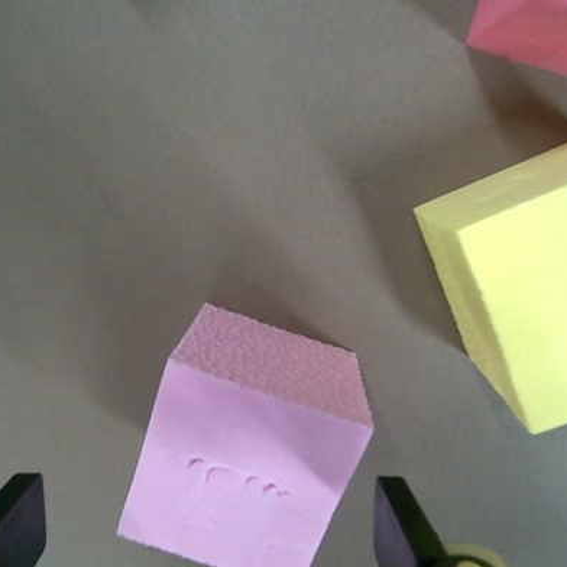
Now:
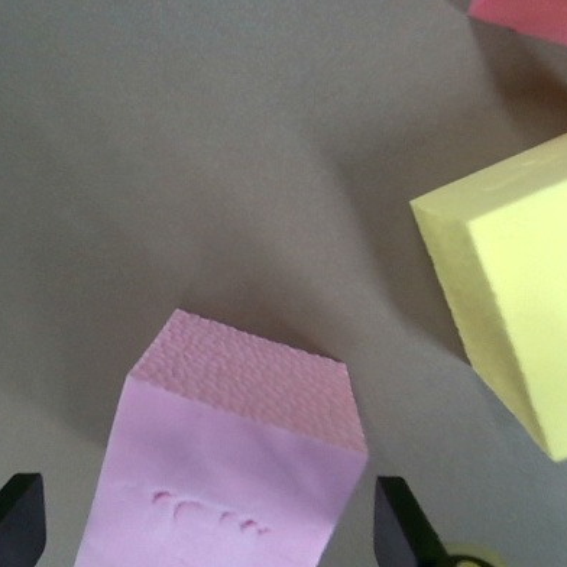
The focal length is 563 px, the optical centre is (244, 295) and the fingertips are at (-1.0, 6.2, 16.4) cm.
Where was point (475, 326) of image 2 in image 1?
[468, 319]
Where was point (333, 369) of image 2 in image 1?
[344, 357]
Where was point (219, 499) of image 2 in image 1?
[245, 465]
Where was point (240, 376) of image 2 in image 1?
[263, 361]
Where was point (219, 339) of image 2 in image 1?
[243, 329]
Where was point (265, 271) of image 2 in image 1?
[284, 270]
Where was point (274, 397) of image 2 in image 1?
[292, 379]
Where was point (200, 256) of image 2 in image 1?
[226, 256]
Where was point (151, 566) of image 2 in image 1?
[185, 523]
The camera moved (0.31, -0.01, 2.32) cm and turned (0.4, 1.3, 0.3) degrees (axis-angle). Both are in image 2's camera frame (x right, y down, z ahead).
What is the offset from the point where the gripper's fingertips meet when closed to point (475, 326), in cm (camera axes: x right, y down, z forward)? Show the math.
Match in image 1: (468, 319)
Lens distortion: small
Corrected for the turn = (468, 319) rotated by (-0.4, -1.3, -0.3) degrees = (454, 322)
Shift in x = 454 − 475 = -21 px
Pixels from centre = 454 − 244 = 210 px
Depth = (focal length × move right − pixels from centre × move ahead) ÷ shift = (563 × 0.31 − 210 × 2.32) ÷ (-21) = (174.53 − 487.2) ÷ (-21) = -312.67 ÷ (-21) = 14.9 cm
Right of the camera = (x − centre x) × depth ÷ focal length = (475 − 244) × 14.9 ÷ 563 = 6.1 cm
Down from the camera = (y − centre y) × depth ÷ focal length = (326 − 295) × 14.9 ÷ 563 = 0.8 cm
Offset = (right, down, depth) − fingertips = (6.1, 0.8, 14.9) − (-1.0, 6.2, 16.4) = (7.1, -5.4, -1.5) cm
Is that point where the fingertips would close? no
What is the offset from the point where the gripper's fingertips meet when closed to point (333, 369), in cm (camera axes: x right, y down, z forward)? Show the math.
Match in image 1: (344, 357)
Lens distortion: small
Corrected for the turn = (344, 357) rotated by (-0.4, -1.3, -0.3) degrees = (331, 360)
Shift in y = 360 − 369 = -9 px, too small to triangulate
Estimated depth ≈ 18.1 cm
Right of the camera = (x − centre x) × depth ÷ focal length = (333 − 244) × 18.1 ÷ 563 = 2.9 cm
Down from the camera = (y − centre y) × depth ÷ focal length = (369 − 295) × 18.1 ÷ 563 = 2.4 cm
Offset = (right, down, depth) − fingertips = (2.9, 2.4, 18.1) − (-1.0, 6.2, 16.4) = (3.9, -3.8, 1.7) cm
Is that point where the fingertips would close? no
